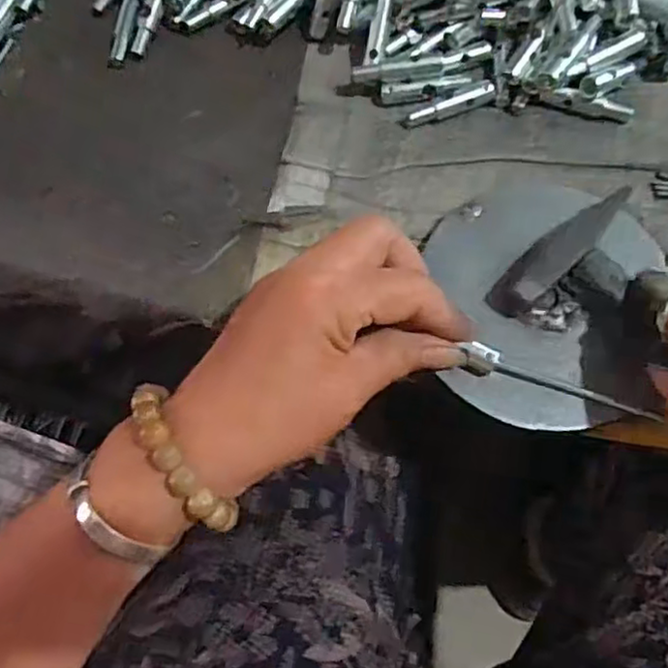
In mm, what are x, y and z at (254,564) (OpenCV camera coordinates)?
(-47, 135, 405)

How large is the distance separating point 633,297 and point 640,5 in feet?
0.566

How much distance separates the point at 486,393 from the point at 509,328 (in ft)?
0.114

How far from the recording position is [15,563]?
0.899ft

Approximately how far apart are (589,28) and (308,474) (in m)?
0.294

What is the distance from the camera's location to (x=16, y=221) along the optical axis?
36.9 cm

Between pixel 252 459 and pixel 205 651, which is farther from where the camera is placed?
pixel 205 651

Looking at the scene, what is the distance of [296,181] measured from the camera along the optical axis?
37.0 cm

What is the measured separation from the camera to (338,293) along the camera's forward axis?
0.270 m

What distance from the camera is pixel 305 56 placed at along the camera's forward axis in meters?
0.402

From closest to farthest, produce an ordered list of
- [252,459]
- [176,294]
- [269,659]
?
[252,459] → [176,294] → [269,659]

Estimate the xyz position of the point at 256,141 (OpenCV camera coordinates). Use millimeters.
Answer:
(-43, -107, 379)

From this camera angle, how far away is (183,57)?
40.4 centimetres

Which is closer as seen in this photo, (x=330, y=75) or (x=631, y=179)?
(x=631, y=179)

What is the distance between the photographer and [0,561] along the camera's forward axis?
27.5cm

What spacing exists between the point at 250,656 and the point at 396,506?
0.387ft

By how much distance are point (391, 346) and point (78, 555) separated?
15.1cm

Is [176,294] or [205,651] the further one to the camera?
[205,651]

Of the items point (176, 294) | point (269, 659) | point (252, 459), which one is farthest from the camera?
point (269, 659)

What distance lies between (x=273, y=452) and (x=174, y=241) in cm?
13.9

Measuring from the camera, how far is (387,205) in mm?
361

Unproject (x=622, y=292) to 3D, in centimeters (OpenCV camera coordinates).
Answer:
(13.1, -1.9, 30.9)

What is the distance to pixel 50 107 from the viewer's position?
0.398 meters
